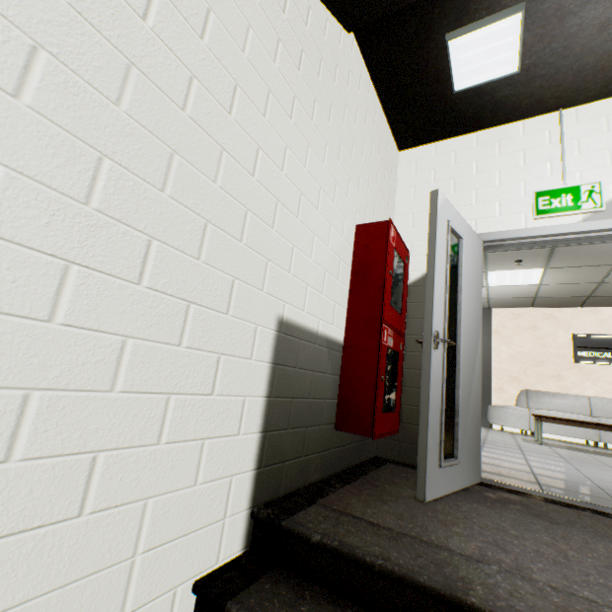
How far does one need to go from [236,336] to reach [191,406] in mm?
341

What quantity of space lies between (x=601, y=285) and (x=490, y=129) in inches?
219

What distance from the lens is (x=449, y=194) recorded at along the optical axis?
329 cm

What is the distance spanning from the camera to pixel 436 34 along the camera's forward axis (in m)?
2.48

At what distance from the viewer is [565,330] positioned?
8.08 meters

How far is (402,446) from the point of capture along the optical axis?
289 centimetres

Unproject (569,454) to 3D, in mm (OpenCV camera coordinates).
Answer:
(4178, 2361, 4979)

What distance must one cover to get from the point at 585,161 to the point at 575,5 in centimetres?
114

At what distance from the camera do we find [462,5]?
89.7 inches

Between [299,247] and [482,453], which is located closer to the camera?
[299,247]

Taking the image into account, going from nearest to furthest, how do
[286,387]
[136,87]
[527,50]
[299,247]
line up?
1. [136,87]
2. [286,387]
3. [299,247]
4. [527,50]

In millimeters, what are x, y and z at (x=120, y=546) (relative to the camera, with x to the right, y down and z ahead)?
(-563, 732, 957)

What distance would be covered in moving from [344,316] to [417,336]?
1087 mm

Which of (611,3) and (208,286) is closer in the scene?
(208,286)

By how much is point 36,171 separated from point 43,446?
2.27 feet

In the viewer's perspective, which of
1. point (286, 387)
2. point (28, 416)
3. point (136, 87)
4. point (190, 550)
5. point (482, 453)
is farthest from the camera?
point (482, 453)

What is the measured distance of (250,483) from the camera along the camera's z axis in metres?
1.46

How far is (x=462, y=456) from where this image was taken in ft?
7.44

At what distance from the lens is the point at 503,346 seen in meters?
8.65

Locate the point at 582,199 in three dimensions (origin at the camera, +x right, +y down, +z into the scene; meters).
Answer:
(2.33, -0.89, 2.66)

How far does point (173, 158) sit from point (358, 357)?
1685mm

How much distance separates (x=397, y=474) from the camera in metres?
2.42

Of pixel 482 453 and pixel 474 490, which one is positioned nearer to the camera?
pixel 474 490
